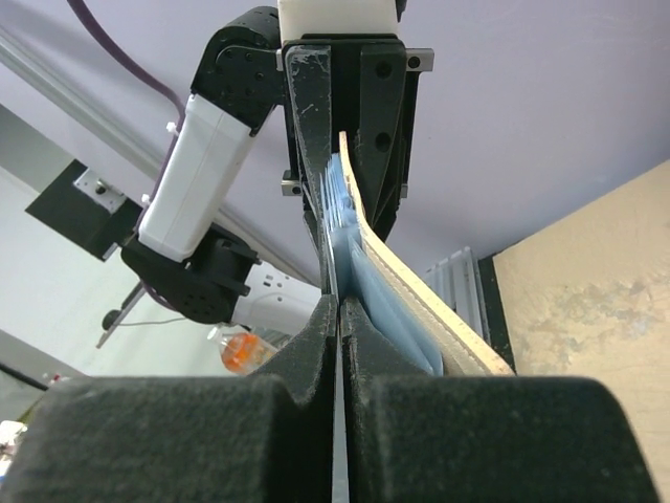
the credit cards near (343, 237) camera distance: 13.7cm
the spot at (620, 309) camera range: 47.6cm
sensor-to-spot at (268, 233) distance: 79.4cm
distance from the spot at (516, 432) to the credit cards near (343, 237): 10.8cm
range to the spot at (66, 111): 65.4cm
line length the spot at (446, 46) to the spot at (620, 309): 39.4cm
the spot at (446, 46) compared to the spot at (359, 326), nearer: the spot at (359, 326)
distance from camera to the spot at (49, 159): 257.2cm
